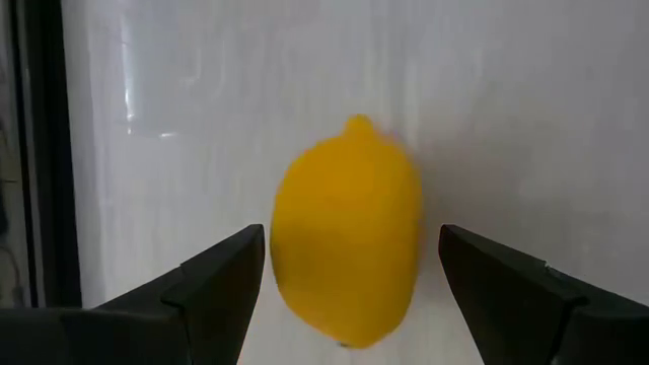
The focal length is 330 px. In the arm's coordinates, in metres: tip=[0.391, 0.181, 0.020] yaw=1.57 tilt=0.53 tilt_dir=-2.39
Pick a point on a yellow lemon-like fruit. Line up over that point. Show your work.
Yellow lemon-like fruit: pixel (370, 252)
Spot straight below the gripper: (371, 236)
Gap right in the image: about 0.007 m
Gap up in the image: about -0.002 m
Image right, in the arm's axes = (cos(yaw), sin(yaw)) = (cos(1.57), sin(1.57)) = (0.001, 1.000)
Image up, in the arm's axes = (-sin(yaw), cos(yaw)) = (-1.000, 0.001)
Move = gap right * image right + gap up * image up = 0.007 * (0.001, 1.000) + (-0.002) * (-1.000, 0.001) = (0.002, 0.007) m
Target = tip + move = (0.391, 0.181) + (0.002, 0.007) = (0.393, 0.188) m
Length of the move = sqrt(0.002^2 + 0.007^2) = 0.007 m
Lined up before the move (within 0.02 m)? 0.007 < 0.02, so yes
